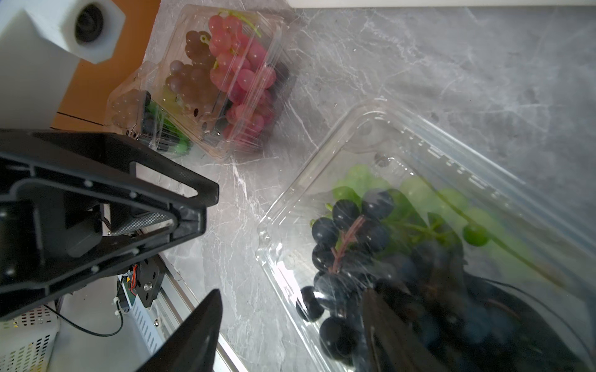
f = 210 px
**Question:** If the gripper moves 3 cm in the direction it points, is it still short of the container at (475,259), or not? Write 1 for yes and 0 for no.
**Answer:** 1

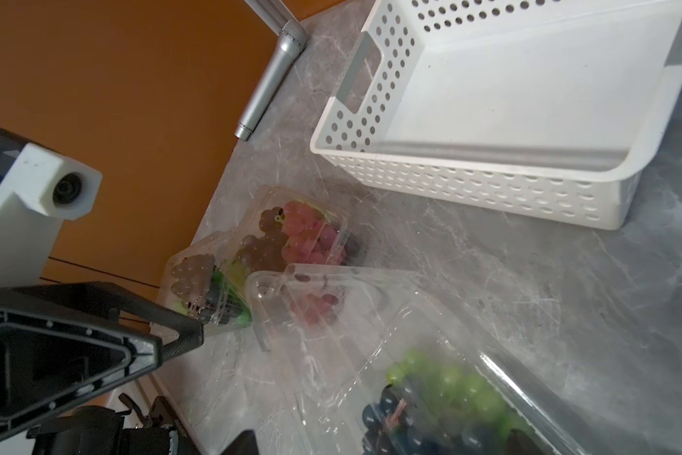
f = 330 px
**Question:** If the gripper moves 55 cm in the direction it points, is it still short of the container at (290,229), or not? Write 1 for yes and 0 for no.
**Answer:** 0

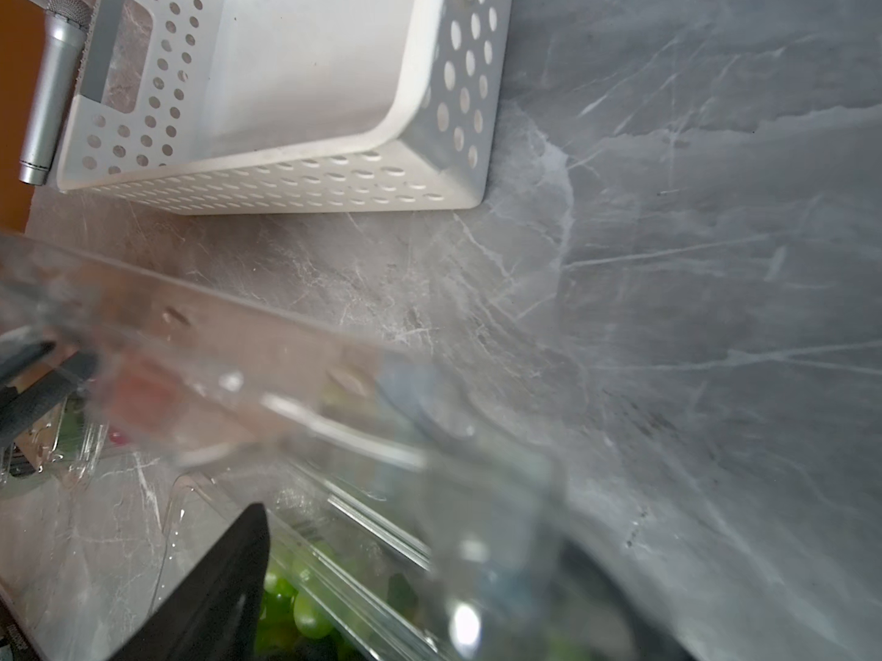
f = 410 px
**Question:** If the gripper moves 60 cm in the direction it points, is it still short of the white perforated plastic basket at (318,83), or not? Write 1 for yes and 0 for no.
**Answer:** 0

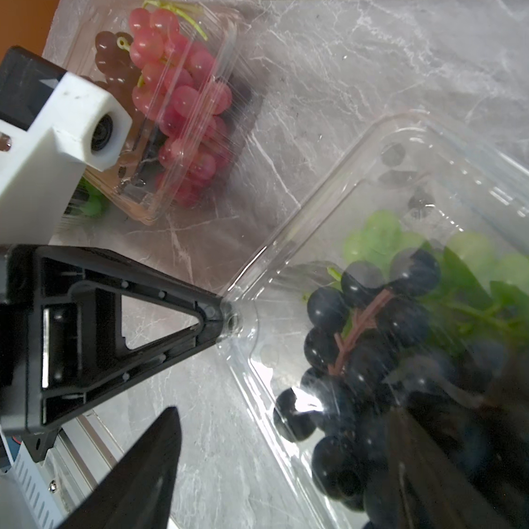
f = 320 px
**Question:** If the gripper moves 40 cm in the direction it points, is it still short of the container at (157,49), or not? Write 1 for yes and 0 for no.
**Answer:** 0

